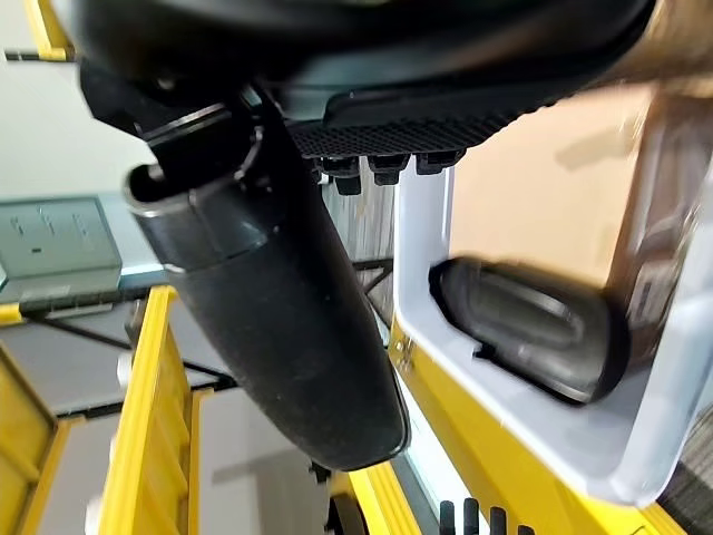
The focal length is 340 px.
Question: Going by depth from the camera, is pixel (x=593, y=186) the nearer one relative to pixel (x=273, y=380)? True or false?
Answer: False

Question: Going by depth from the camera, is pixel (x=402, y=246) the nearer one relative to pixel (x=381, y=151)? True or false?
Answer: False

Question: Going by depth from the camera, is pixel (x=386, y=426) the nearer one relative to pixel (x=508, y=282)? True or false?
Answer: True

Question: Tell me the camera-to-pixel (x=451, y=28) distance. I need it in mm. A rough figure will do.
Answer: About 47 mm

